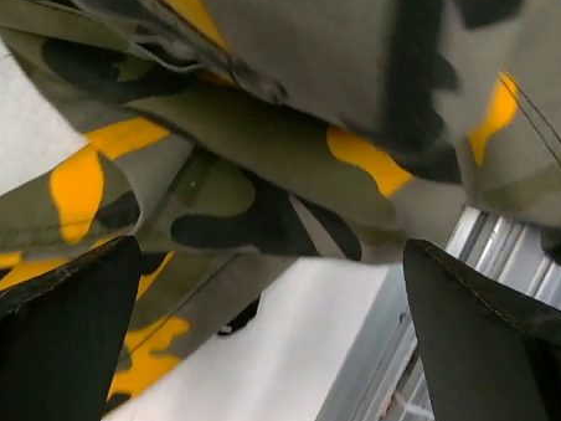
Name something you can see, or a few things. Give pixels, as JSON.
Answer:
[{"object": "cloth", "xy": [309, 42]}]

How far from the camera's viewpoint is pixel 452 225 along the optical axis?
193 millimetres

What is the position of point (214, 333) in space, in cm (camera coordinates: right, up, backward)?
(-3.0, -5.7, -22.7)

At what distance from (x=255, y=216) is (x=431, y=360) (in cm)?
11.4

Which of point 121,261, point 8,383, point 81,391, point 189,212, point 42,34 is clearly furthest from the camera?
point 189,212

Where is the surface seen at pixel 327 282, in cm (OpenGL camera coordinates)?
(2.4, -3.7, -25.1)

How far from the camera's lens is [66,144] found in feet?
0.68

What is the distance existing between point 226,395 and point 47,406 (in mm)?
167

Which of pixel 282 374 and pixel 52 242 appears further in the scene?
pixel 282 374

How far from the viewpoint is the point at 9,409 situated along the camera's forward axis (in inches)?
3.35

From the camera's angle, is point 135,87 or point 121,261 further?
point 135,87

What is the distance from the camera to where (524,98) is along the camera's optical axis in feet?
0.71

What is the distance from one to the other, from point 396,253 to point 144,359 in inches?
4.89

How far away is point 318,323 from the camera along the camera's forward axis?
0.26m

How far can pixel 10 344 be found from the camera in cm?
8.5

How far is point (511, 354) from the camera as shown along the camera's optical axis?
78 mm

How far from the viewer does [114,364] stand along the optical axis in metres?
0.13

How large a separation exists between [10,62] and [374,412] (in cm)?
25.3
